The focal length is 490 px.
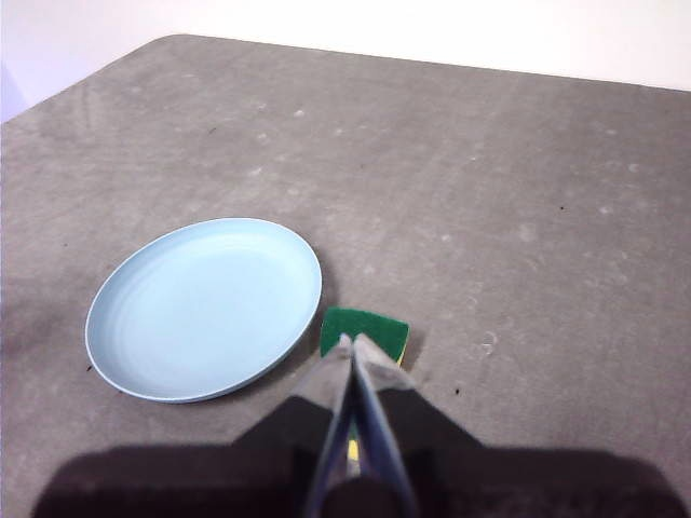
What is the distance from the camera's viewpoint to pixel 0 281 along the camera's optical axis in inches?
19.25

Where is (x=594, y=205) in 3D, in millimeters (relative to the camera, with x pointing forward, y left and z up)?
(484, -238, 52)

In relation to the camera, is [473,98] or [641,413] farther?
[473,98]

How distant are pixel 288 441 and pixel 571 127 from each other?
23.75 inches

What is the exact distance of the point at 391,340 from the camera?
361 mm

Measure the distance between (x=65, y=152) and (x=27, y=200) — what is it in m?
0.103

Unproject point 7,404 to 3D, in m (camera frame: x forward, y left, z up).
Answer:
(0.386, 0.275, -0.116)

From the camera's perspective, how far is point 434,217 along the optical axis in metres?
0.496

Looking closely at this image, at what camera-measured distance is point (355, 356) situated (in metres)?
0.117

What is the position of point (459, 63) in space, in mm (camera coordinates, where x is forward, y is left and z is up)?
(738, -159, 294)

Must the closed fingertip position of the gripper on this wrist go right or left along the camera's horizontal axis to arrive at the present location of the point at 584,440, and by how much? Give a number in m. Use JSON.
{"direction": "right", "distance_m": 0.152}

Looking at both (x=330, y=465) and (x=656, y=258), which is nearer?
(x=330, y=465)

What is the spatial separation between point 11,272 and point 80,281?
0.275ft

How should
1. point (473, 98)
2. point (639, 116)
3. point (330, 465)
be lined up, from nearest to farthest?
point (330, 465), point (639, 116), point (473, 98)

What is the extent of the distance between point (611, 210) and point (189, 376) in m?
0.414

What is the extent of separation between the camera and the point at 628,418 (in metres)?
0.330

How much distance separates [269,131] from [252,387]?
1.264 feet

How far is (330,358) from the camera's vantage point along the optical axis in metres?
0.115

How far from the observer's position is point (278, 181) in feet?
1.857

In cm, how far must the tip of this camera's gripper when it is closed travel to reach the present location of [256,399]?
26.0

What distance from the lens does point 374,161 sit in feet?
1.890

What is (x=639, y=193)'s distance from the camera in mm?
490

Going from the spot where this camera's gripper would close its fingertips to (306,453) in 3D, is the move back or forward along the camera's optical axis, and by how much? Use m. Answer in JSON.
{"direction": "back", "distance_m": 0.064}

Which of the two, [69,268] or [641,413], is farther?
[69,268]

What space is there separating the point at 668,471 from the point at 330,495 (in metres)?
0.319

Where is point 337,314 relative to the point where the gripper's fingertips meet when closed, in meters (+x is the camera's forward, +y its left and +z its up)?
(0.239, 0.013, -0.018)

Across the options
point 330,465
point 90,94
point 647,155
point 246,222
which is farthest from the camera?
point 90,94
